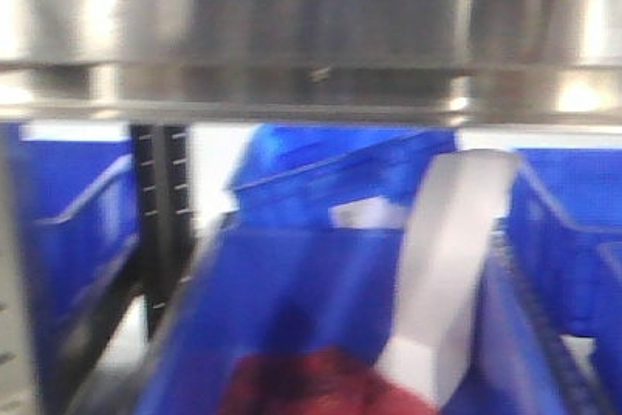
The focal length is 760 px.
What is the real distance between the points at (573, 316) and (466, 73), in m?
0.778
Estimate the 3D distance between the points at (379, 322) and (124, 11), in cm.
72.3
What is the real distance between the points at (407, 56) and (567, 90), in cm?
9.6
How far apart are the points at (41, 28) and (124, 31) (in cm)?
4.4
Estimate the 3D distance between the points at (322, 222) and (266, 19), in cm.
67.9
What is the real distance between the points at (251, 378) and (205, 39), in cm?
65.0
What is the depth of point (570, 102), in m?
0.406
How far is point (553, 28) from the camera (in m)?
0.367
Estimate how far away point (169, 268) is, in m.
1.354
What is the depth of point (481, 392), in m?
0.916
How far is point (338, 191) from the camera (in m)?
1.010
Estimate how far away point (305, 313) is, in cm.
101.4
